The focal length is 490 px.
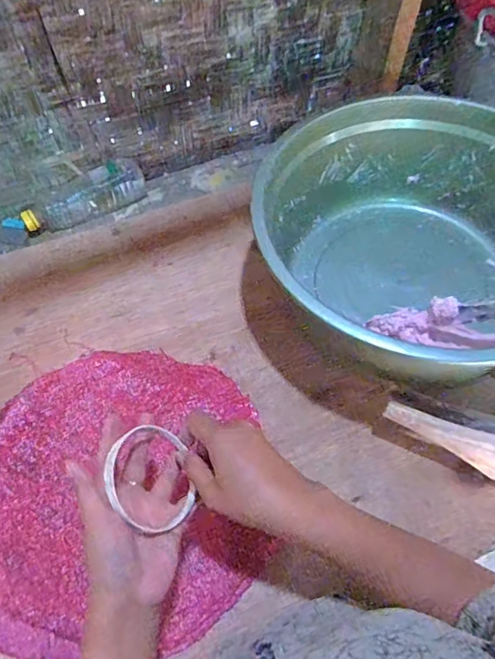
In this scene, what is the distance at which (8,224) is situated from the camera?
910 mm

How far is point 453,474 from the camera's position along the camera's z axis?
0.58 meters

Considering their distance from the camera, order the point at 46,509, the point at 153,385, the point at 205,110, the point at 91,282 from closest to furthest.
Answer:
the point at 46,509
the point at 153,385
the point at 91,282
the point at 205,110

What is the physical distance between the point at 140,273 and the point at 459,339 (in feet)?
1.48

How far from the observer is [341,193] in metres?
0.77

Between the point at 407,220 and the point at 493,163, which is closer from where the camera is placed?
the point at 493,163

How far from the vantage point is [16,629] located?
497mm

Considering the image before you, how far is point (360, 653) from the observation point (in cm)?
32.7

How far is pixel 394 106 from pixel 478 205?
7.70 inches

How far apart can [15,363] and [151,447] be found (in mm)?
297

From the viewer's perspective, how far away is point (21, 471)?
0.58 metres

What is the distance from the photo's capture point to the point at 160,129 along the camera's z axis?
0.91 m

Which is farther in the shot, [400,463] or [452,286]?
[452,286]

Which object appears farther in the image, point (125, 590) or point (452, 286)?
point (452, 286)

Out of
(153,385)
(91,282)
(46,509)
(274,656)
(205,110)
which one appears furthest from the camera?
(205,110)

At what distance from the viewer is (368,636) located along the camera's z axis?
33.9 centimetres

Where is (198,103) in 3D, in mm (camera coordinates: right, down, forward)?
(-89, -413, 906)

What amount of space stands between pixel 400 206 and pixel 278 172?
0.24 metres

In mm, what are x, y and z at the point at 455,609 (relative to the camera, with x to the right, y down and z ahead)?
(168, 226, 399)

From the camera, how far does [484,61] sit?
0.76m

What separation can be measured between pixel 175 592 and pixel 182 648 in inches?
1.97

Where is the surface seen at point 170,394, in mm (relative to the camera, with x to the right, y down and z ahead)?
(-99, 83, 634)

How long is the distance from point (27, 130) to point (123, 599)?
2.441 ft
